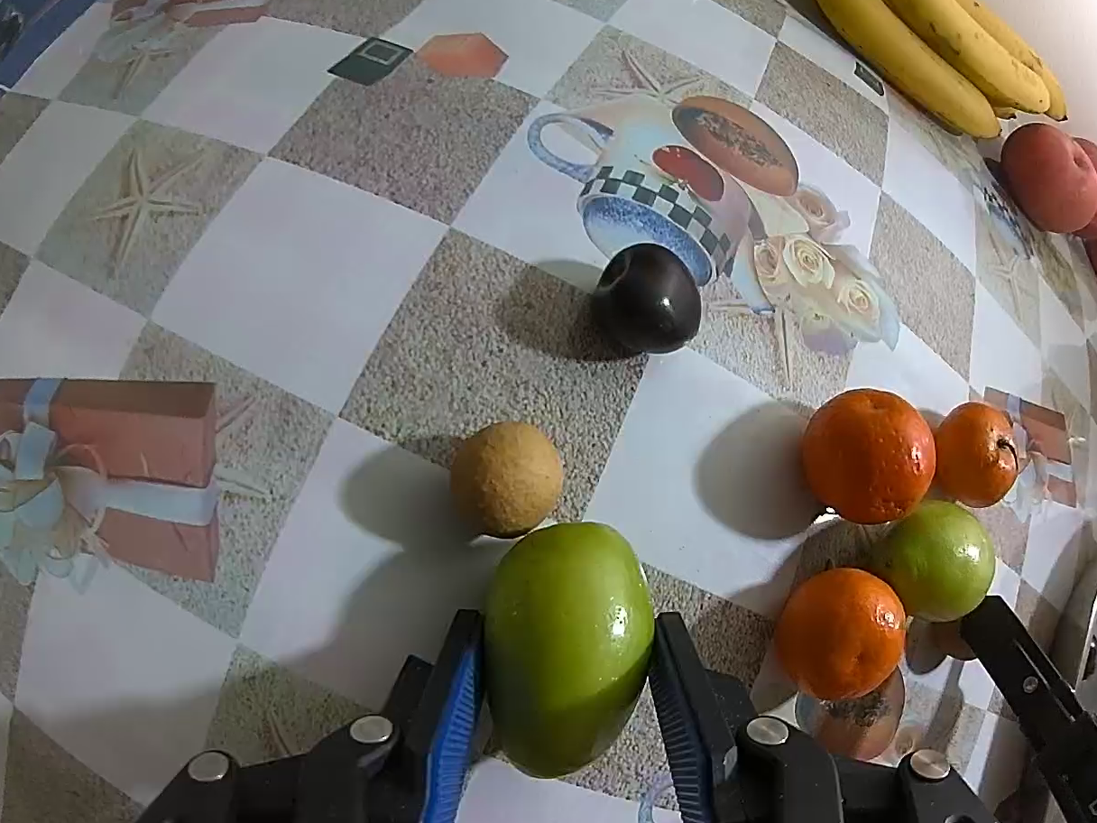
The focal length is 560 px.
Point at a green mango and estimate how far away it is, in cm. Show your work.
Position in the image: (569, 603)
Edges: (484, 650), (650, 650)
Span in pixels = 650 - 484 = 166 px
Real span ≈ 3.3 cm
Depth = focal length * real span / span in pixels = 560 * 3.3 / 166 = 11.1 cm
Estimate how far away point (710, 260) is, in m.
0.159
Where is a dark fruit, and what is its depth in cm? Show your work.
Position in the image: (644, 301)
Edges: (609, 261), (688, 340)
Span in pixels = sqrt((688 - 609)^2 + (340 - 261)^2) = 112 px
Real span ≈ 2.8 cm
Depth = focal length * real span / span in pixels = 560 * 2.8 / 112 = 14.0 cm
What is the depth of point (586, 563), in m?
0.106
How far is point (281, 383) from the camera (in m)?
0.126
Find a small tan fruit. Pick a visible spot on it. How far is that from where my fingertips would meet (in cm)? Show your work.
Where the fingertips would meet: at (560, 623), depth ≈ 13.1 cm
Small tan fruit: at (509, 465), depth ≈ 11.4 cm
Ahead = object depth - fingertip depth = 11.4 - 13.1 = -1.7 cm
Right of the fingertips ≈ -1.1 cm
Down from the fingertips ≈ -3.8 cm
Distance = sqrt(ahead^2 + right^2 + down^2) = sqrt((-1.7)^2 + (-1.1)^2 + (-3.8)^2) = 4.3 cm
